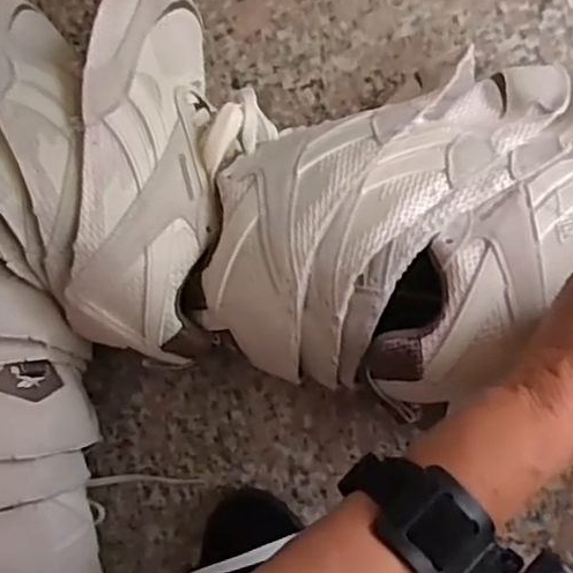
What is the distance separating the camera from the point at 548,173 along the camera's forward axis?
409mm

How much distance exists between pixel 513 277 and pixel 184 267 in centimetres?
17.4

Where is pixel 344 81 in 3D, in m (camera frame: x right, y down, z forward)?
(0.040, -0.142, 0.524)

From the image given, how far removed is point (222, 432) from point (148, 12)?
281 millimetres

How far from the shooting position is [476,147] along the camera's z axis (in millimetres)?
404

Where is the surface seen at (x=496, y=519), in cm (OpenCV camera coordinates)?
(7.8, 8.7, 28.0)

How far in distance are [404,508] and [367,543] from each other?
1.9 centimetres

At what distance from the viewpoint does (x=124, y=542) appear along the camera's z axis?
0.53 metres

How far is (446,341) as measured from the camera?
1.246 ft

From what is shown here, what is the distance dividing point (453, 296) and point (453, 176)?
2.51 inches

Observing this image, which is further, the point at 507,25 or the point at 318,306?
the point at 507,25

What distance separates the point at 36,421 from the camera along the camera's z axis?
1.379ft

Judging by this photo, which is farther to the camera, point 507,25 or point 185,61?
point 507,25

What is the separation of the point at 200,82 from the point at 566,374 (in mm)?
291

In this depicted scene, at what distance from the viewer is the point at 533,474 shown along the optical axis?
288 mm

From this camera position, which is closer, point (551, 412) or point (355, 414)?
point (551, 412)

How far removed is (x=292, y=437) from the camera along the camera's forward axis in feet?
1.71

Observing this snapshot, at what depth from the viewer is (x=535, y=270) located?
1.244 feet

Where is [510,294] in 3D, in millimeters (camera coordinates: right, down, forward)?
(111, 4, 376)

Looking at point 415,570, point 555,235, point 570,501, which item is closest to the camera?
point 415,570

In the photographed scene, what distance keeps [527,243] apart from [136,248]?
8.00 inches

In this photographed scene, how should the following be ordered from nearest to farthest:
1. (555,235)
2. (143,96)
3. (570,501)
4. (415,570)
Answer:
1. (415,570)
2. (555,235)
3. (143,96)
4. (570,501)

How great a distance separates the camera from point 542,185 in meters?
0.41
